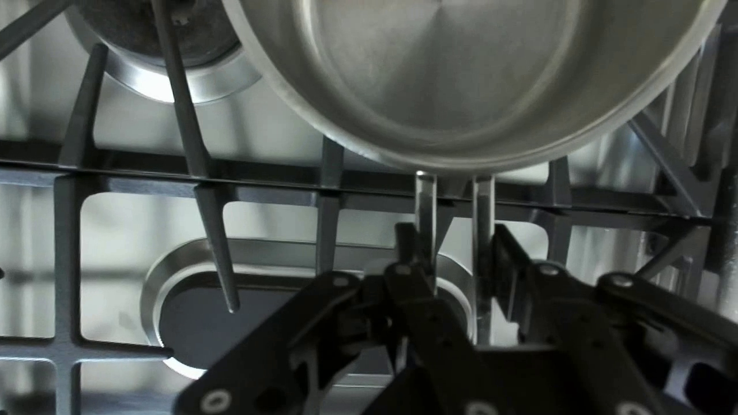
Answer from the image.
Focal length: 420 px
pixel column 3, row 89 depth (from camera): 278 millimeters
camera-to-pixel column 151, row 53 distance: 269 millimeters
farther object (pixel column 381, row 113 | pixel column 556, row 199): Pixel column 556, row 199
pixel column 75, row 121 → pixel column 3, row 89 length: 91 millimeters
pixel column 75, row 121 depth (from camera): 237 millimeters
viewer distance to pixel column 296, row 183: 273 millimeters
